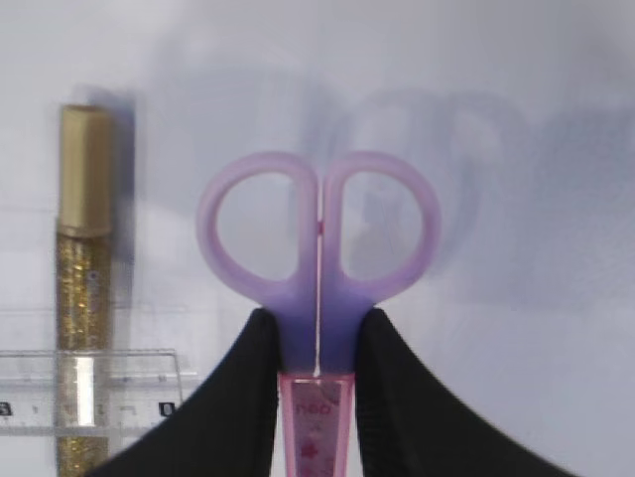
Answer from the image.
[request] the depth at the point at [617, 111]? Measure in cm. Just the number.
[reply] 12.4
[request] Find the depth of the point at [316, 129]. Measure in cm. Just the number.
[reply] 12.8
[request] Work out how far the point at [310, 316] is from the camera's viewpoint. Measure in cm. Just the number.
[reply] 10.8
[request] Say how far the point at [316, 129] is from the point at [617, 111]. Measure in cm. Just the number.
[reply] 7.6
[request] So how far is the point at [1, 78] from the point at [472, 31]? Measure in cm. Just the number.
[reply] 12.0
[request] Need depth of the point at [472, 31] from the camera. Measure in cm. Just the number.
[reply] 11.8
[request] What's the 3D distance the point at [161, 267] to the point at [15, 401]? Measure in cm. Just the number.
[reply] 6.2
